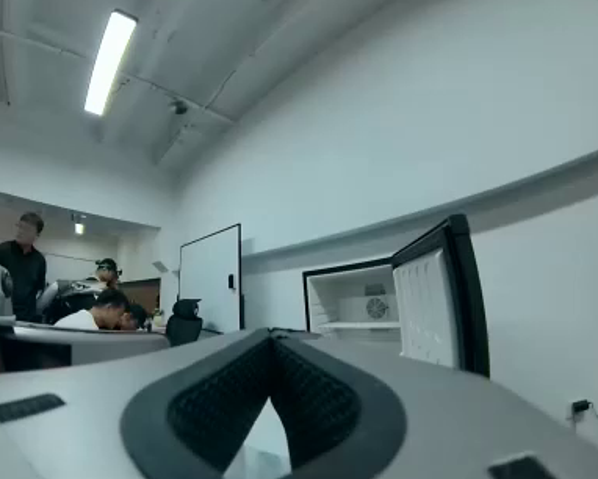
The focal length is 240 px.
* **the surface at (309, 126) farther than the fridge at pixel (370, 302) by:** 0.72 m
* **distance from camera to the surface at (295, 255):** 1.81 m
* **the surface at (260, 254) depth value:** 1.96 m
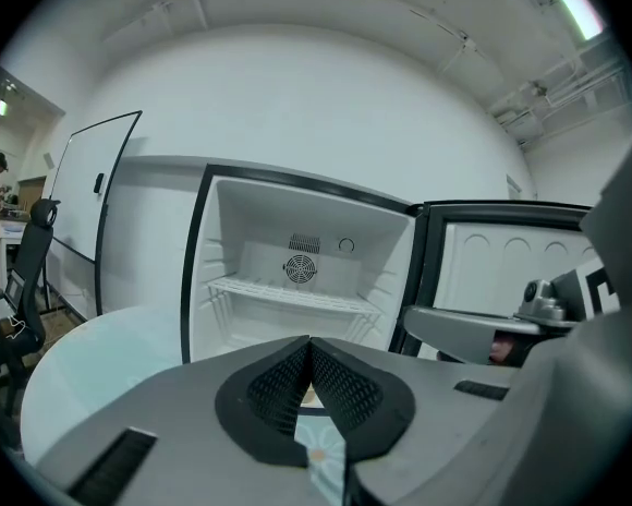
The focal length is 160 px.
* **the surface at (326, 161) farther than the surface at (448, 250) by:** 0.54 m
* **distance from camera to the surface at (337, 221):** 0.37 m
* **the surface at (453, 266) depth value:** 0.20 m
